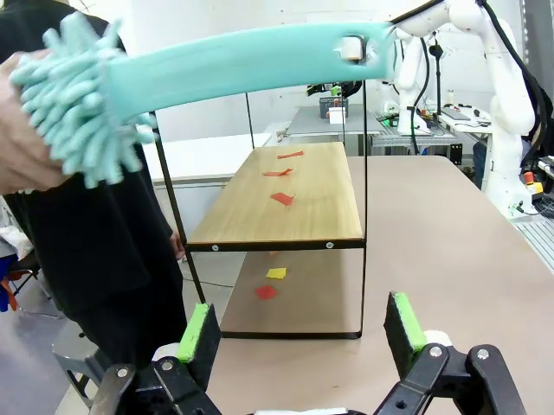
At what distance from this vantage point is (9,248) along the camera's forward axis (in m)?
1.448

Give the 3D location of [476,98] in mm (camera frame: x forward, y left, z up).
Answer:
(3006, -2286, 1326)

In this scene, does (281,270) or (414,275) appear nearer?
(414,275)

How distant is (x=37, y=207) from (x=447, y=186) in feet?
3.110

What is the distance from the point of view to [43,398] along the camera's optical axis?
3.305 ft

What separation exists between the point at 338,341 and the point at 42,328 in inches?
75.73

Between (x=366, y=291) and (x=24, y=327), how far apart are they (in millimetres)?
2089

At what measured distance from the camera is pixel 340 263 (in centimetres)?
54.9

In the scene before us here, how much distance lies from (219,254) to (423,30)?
1920 mm

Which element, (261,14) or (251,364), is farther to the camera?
(261,14)

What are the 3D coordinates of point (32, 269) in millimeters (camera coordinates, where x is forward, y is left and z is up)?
(1444, 1489, -342)

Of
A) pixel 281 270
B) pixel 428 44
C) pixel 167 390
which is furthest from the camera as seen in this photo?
pixel 428 44

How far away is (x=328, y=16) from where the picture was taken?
2743mm

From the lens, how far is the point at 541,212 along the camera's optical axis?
0.844 meters

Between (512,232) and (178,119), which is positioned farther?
(178,119)

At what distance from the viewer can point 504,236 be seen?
54.8 centimetres

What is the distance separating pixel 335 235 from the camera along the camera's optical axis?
0.328m

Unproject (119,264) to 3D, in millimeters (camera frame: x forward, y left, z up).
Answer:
(534, 305, -99)

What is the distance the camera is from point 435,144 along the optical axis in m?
1.909

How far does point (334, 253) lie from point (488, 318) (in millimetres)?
299

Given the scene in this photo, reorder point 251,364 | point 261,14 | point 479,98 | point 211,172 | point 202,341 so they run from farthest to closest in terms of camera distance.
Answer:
point 479,98 > point 261,14 > point 211,172 > point 251,364 > point 202,341

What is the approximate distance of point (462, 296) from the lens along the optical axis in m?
0.428

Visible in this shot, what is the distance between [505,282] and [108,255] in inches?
27.85
